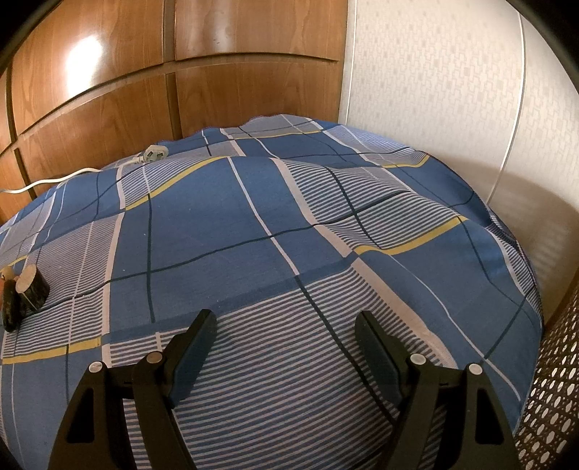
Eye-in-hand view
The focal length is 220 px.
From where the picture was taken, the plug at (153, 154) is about 25 cm away.
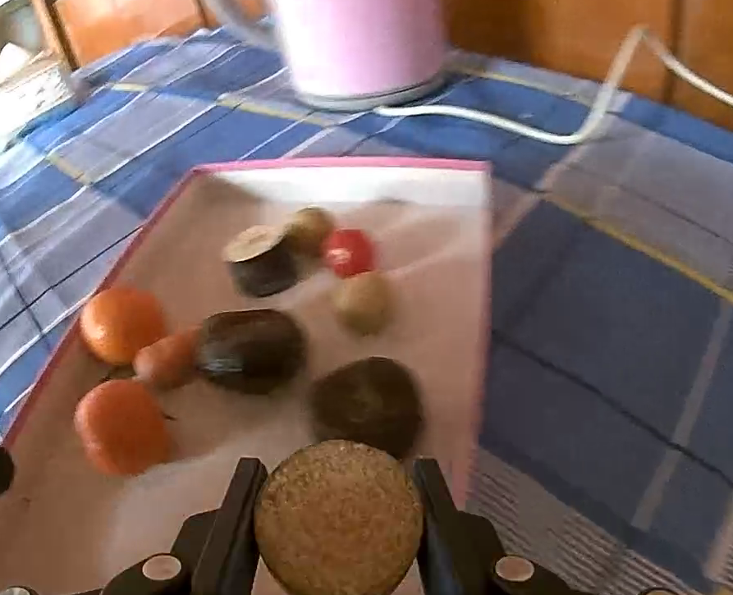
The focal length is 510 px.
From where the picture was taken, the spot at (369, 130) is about 36 cm away.
